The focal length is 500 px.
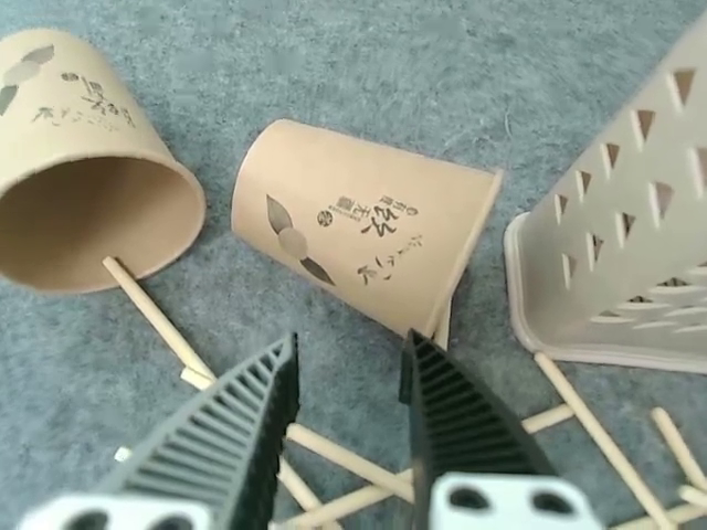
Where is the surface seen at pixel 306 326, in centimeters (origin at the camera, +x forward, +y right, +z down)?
(20.6, -1.9, 2.5)

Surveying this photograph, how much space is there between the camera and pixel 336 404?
0.195 meters

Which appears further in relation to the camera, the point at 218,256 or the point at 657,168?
the point at 218,256

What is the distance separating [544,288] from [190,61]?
20.4 cm

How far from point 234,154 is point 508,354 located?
0.154m

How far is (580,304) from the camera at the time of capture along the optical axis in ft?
0.569

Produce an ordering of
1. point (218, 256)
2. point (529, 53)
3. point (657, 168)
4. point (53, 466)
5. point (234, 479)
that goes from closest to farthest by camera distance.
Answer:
point (234, 479), point (657, 168), point (53, 466), point (218, 256), point (529, 53)

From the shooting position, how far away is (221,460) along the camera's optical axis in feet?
0.279

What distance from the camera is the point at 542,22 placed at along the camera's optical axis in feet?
0.973

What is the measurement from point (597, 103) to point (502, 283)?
0.422ft

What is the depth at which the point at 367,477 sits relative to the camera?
17.8 centimetres

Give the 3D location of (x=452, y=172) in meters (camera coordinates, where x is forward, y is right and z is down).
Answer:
(0.168, 0.034, -0.032)

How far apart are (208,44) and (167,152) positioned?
0.114m

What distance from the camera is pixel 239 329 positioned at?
203mm

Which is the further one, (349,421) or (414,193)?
(349,421)

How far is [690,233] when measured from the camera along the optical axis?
0.417ft

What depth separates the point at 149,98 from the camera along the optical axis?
245 millimetres

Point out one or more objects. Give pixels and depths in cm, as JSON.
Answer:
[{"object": "chopstick", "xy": [155, 315], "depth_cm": 19.6}]
